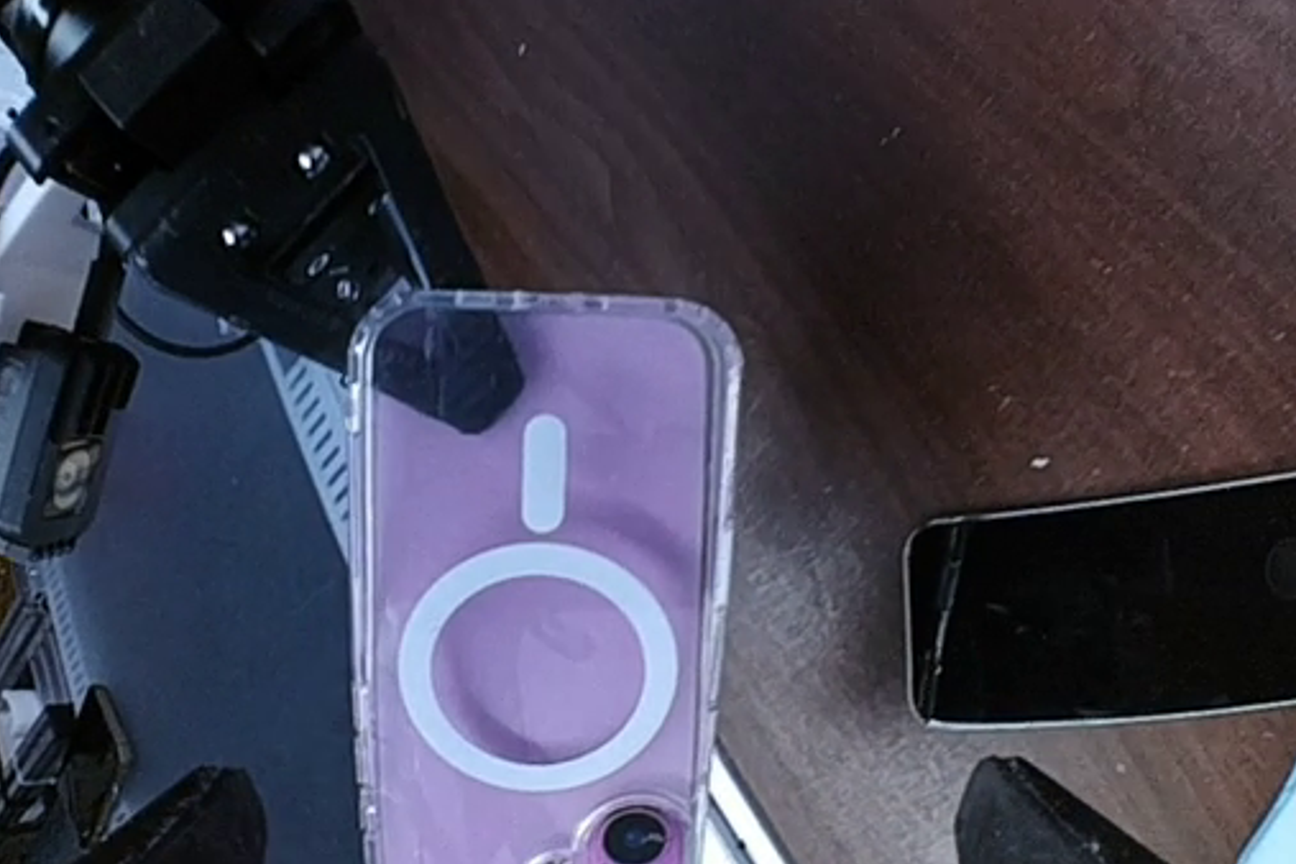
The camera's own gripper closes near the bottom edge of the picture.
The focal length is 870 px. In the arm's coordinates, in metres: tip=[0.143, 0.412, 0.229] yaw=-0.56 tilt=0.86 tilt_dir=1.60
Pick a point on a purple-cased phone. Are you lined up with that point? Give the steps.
Purple-cased phone: pixel (540, 558)
Spot straight below the gripper: (948, 667)
Offset right in the picture ≈ -0.050 m
Offset up in the picture ≈ 0.037 m
Picture right, in the arm's axes = (cos(yaw), sin(yaw)) = (cos(-0.56), sin(-0.56)) = (0.847, -0.531)
Picture up, in the arm's axes = (-sin(yaw), cos(yaw)) = (0.531, 0.847)
Move = offset right * picture right + offset up * picture up = -0.050 * (0.847, -0.531) + 0.037 * (0.531, 0.847) = (-0.023, 0.058) m
New position = tip + move = (0.143, 0.412) + (-0.023, 0.058) = (0.120, 0.470) m
Length of the move = sqrt((-0.023)^2 + 0.058^2) = 0.062 m
Lined up (within 0.02 m)? 0.062 >= 0.02, so no
